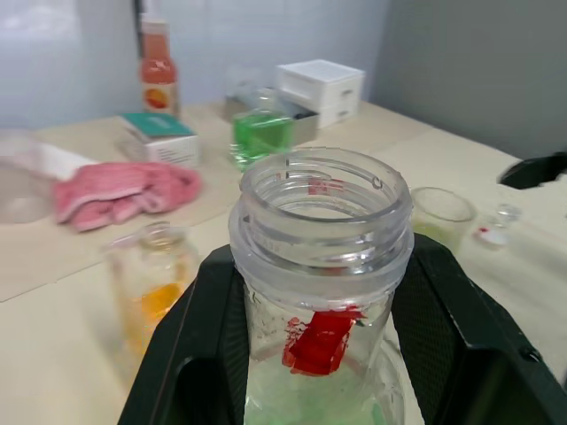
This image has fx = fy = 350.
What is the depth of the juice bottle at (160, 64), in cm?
59.0
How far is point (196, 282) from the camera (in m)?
0.071
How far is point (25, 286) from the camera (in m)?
0.355
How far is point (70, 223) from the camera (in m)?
0.434
